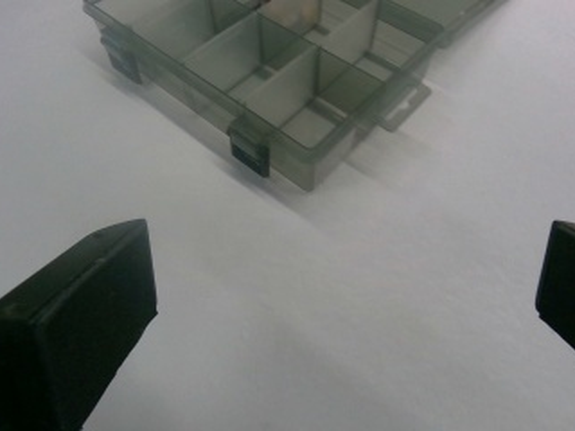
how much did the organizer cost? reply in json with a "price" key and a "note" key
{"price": null, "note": "can't tell the price from a photo"}
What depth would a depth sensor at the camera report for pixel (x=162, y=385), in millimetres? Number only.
181
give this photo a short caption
divided plastic case between gripper fingers
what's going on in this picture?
an open, see-through grey plastic case with dividers sits on a white surface, with two dark gripper fingers at the sides of the view.
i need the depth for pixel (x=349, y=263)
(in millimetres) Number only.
207
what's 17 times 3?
51
